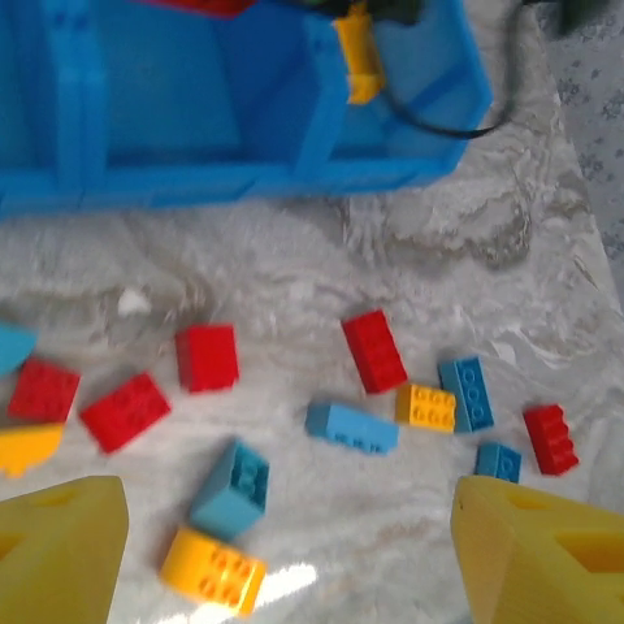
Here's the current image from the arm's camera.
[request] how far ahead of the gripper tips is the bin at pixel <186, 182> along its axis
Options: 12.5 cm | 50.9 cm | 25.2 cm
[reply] 25.2 cm
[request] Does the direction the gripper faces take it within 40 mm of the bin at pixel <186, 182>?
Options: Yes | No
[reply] No
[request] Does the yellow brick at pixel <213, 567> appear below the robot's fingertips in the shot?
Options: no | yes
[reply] yes
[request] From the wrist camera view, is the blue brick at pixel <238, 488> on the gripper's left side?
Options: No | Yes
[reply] Yes
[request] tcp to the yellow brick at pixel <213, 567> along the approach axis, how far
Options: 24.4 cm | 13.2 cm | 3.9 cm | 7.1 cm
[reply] 13.2 cm
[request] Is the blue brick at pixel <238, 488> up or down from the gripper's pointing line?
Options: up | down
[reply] down
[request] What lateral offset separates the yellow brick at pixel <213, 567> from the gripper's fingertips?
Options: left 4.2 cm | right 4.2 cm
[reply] left 4.2 cm
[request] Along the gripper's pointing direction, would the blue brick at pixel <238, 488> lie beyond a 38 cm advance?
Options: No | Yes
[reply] No
